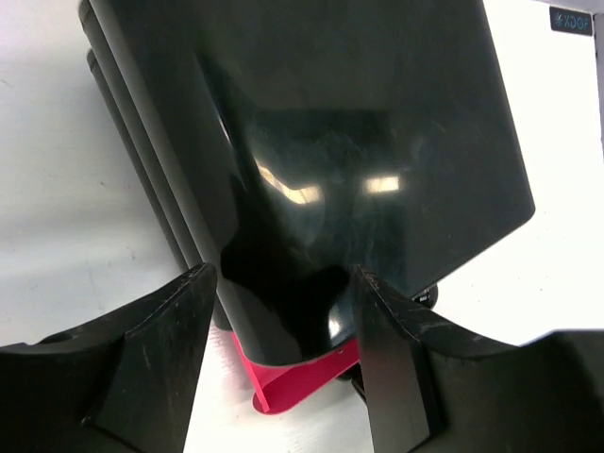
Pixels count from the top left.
Depth estimate for the glossy black box @ (x=311, y=142), please. (Unit: centimeters) Just the number. 14.4
How far back from the lens is the surface at (x=124, y=297)? (Unit: centimeters) Just the number. 28.4
What distance is the surface at (x=343, y=69) from the camera at? (Unit: centimeters) Just the number. 14.9
Determine whether the surface at (x=37, y=326) or the surface at (x=589, y=32) is closer to the camera. surface at (x=37, y=326)
is the surface at (x=492, y=163) behind the surface at (x=113, y=322) depth-wise
Write 1 for yes and 0 for no. 1
